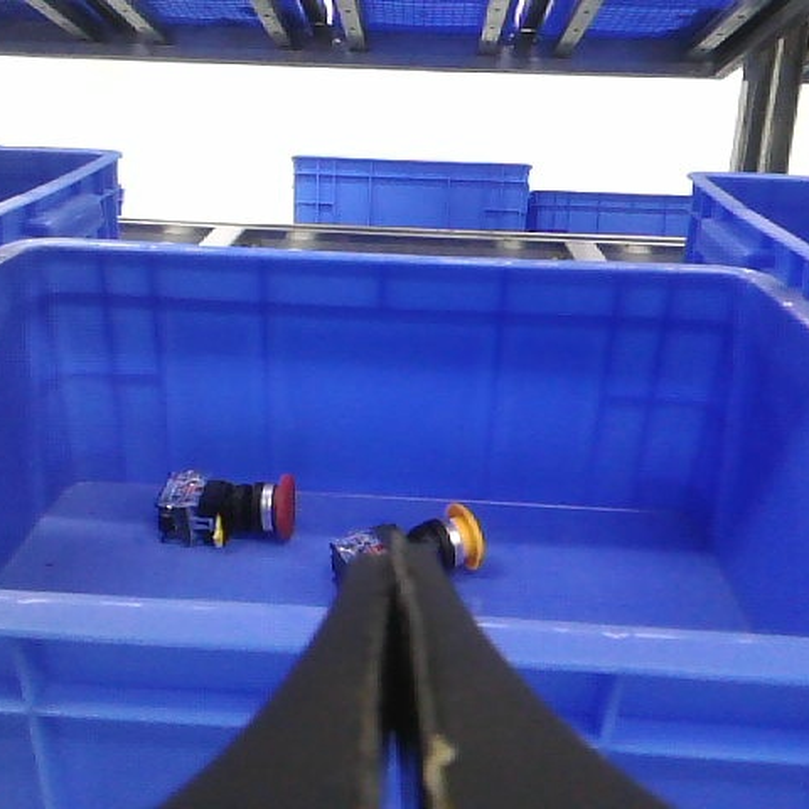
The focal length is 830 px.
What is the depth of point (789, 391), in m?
0.405
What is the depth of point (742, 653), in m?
0.187
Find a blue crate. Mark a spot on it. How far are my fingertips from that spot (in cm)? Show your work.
Where the fingertips would meet: at (398, 613), depth ≈ 11.7 cm
Blue crate: at (339, 192), depth ≈ 150.4 cm
Ahead = object depth − fingertip depth = 150.4 − 11.7 = 138.7 cm
Right of the fingertips ≈ -7.2 cm
Down from the fingertips ≈ -38.0 cm
Straight-line distance = √(ahead² + right² + down²) = √(138.7² + (-7.2)² + (-38.0)²) = 144.0 cm
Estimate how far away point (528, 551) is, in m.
0.488
